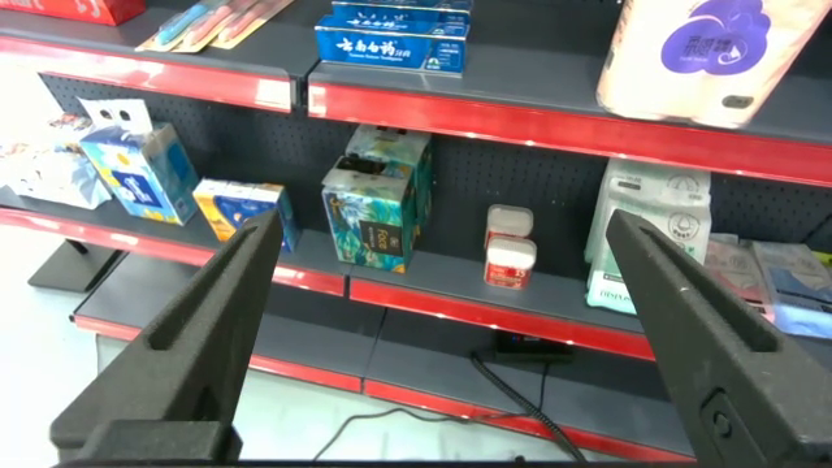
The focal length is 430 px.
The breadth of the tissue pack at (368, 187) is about 5.9 inches.
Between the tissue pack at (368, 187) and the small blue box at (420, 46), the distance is 9.3 inches.
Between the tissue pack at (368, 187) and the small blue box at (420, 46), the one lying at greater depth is the tissue pack.
